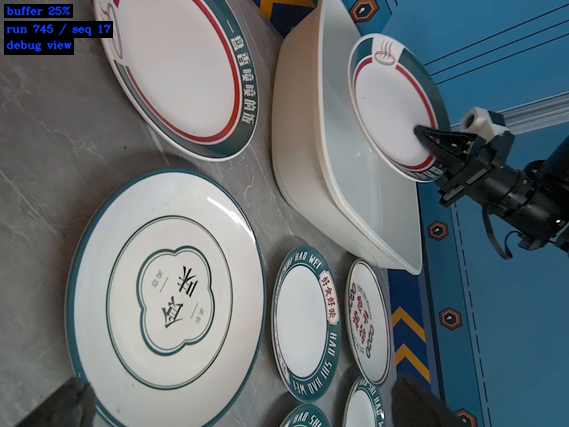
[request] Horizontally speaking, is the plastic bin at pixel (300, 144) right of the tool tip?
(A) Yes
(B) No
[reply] (A) Yes
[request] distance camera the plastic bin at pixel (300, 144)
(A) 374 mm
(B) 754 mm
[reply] (A) 374 mm
